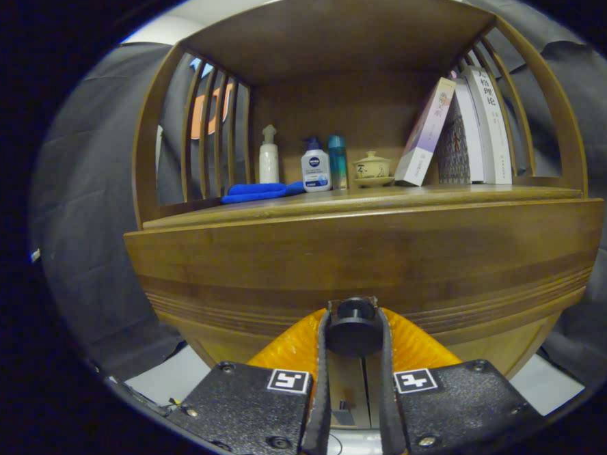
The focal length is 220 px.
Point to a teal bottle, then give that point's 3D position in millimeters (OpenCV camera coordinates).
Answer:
(336, 162), at (68, -165, 462)

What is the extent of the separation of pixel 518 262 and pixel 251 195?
0.410m

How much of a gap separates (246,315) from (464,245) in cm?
20.4

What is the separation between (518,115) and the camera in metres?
0.158

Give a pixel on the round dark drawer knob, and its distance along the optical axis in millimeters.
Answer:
(355, 325), 104 millimeters

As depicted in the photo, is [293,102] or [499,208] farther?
[293,102]

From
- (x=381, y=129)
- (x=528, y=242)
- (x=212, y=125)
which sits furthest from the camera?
(x=381, y=129)

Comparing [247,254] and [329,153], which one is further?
[329,153]

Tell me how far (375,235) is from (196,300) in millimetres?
203

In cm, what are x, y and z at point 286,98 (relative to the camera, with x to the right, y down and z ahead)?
(-7.1, -38.6, 48.8)

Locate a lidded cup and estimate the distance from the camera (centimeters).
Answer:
(371, 168), 39.6 centimeters

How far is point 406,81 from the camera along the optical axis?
394mm

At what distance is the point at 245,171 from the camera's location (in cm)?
53.0

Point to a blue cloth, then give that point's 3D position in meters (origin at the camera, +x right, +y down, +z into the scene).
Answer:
[256, 192], at (-0.090, -0.074, 0.405)

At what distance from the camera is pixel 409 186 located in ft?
1.020

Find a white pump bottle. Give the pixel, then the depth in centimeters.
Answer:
(268, 156), 48.5 centimeters

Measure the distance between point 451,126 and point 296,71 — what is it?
0.411 meters

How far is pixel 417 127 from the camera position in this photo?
328 millimetres

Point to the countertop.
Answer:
(392, 197)

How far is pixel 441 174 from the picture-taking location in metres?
0.408

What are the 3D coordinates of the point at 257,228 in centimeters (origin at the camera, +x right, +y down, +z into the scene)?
(-3.7, 0.1, 17.3)

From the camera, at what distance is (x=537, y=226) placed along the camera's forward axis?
104 millimetres

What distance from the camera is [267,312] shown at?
0.187 meters
